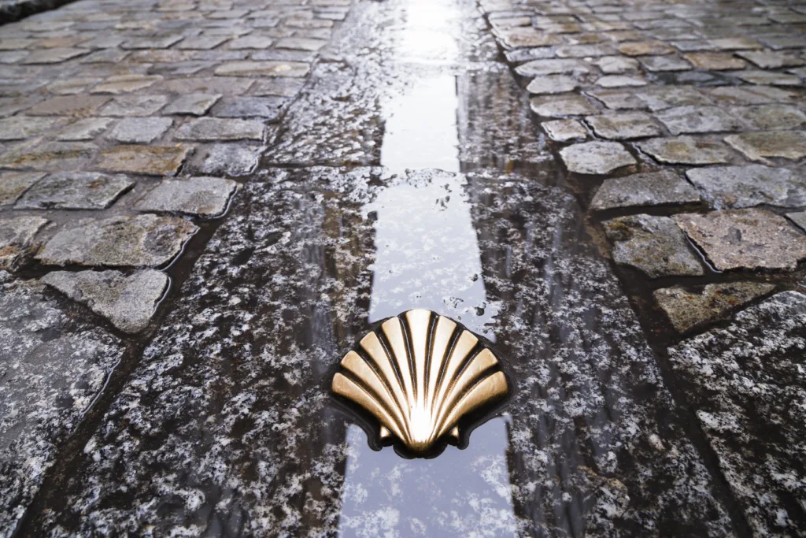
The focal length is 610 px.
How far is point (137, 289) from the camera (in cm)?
52.2
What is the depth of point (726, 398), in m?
0.415
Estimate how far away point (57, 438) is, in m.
0.404
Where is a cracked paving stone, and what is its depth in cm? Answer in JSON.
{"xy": [120, 241], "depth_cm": 58.2}
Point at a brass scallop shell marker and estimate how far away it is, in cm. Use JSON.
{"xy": [420, 377], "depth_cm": 42.1}
